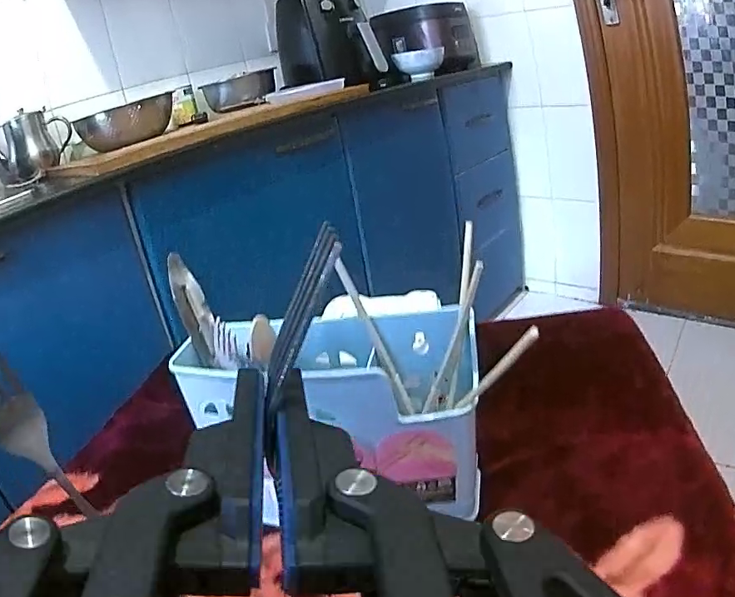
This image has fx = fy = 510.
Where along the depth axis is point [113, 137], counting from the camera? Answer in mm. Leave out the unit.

815

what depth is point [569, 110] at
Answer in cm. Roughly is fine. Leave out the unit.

142

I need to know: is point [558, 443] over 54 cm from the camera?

no

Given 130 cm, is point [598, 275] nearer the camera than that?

no

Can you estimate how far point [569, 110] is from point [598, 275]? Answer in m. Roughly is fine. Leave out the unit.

0.55

